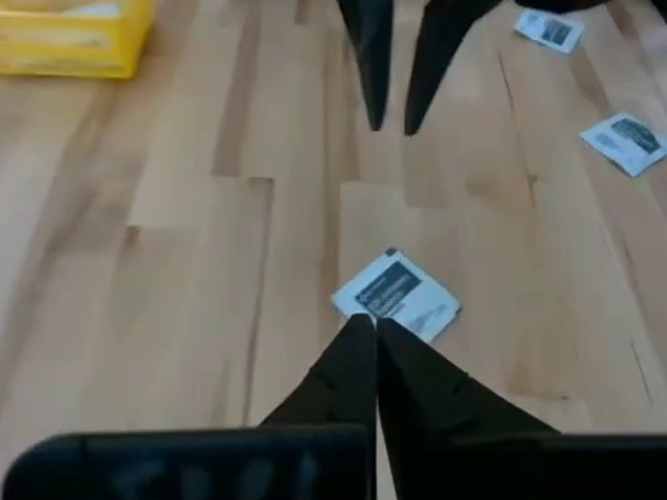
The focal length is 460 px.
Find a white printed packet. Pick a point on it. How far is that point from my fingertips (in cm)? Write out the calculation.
Where the fingertips would meet: at (379, 336), depth: about 11.0 cm
White printed packet: at (623, 137), depth: about 34.8 cm
Forward = object depth - fingertip depth = 34.8 - 11.0 = 23.8 cm
Right of the fingertips: about 20.7 cm
Down from the fingertips: about -10.8 cm
Distance = sqrt(forward^2 + right^2 + down^2) = sqrt(23.8^2 + 20.7^2 + (-10.8)^2) = 33.3 cm
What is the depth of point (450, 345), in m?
0.25
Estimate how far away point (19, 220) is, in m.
0.28
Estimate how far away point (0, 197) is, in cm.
29.0
